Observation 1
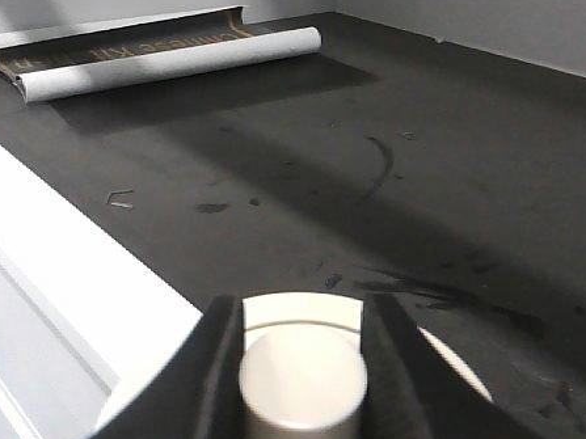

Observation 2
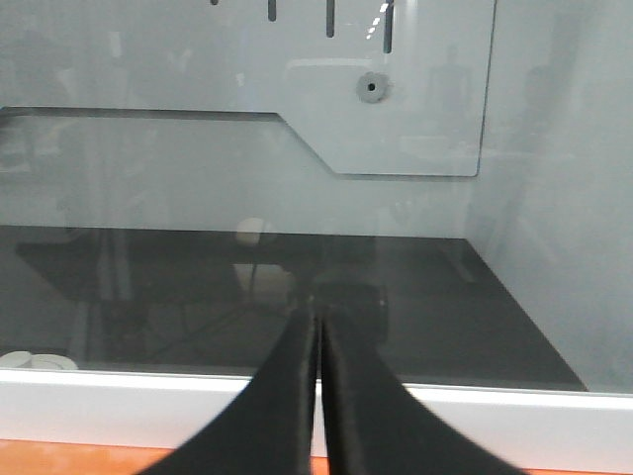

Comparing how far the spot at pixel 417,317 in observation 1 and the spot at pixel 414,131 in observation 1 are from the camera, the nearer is the spot at pixel 417,317 in observation 1.
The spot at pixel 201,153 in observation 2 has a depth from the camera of 950 mm.
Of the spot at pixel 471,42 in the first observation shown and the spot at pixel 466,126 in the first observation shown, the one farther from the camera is the spot at pixel 471,42 in the first observation shown.
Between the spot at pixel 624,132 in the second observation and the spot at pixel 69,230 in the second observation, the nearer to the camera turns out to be the spot at pixel 624,132 in the second observation.
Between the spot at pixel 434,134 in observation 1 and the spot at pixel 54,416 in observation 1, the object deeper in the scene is the spot at pixel 434,134 in observation 1.
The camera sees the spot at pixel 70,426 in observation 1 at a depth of 466 mm.
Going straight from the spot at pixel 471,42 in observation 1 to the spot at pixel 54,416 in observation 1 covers 831 mm.
